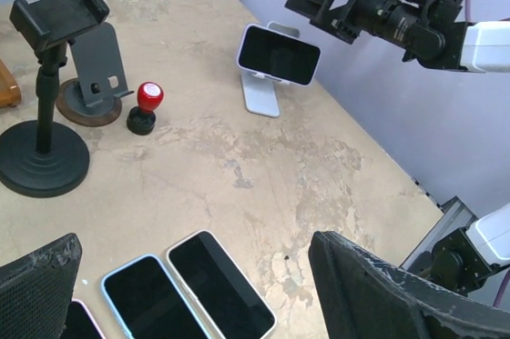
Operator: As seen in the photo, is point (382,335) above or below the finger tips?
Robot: Below
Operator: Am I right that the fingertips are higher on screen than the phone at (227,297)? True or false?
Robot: True
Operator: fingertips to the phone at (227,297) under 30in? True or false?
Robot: True
